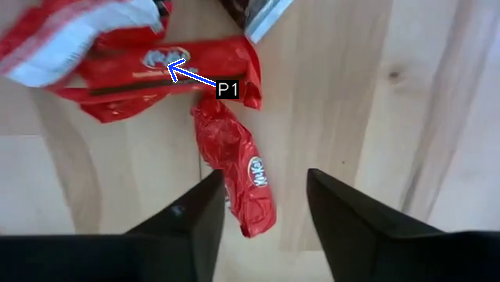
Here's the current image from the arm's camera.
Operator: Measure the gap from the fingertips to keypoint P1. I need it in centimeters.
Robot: 6.5
